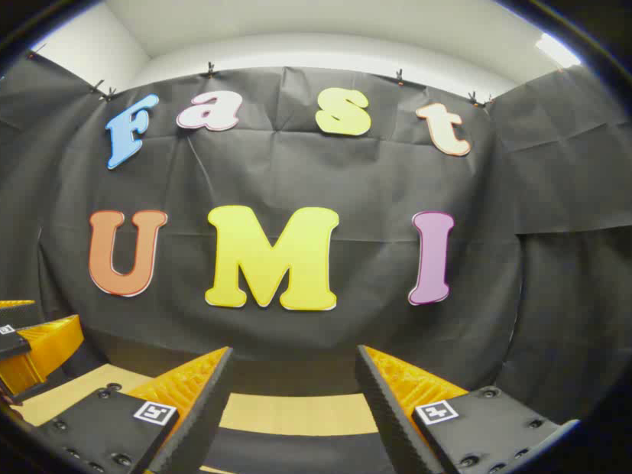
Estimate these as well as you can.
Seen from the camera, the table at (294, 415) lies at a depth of 492 millimetres.
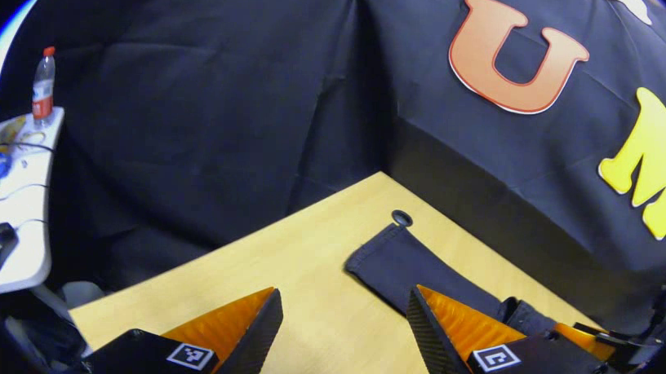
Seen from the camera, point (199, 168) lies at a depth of 716 millimetres.
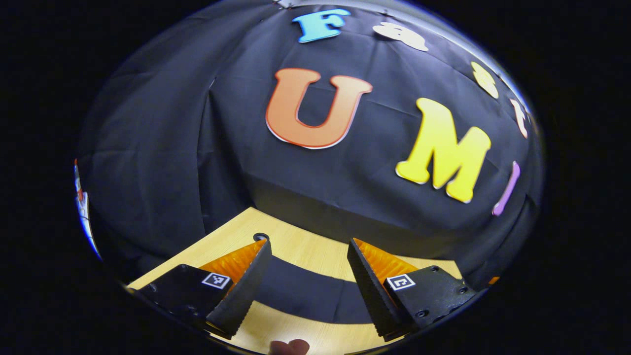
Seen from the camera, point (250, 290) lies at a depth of 77 millimetres.
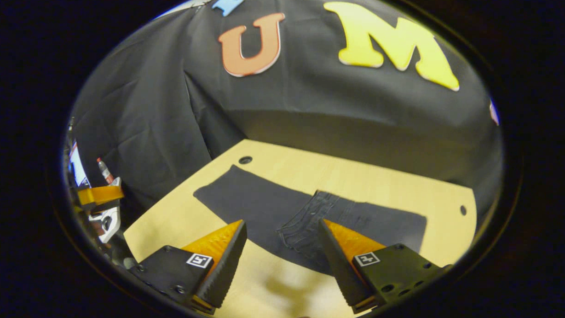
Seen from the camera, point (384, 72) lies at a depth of 265 millimetres.
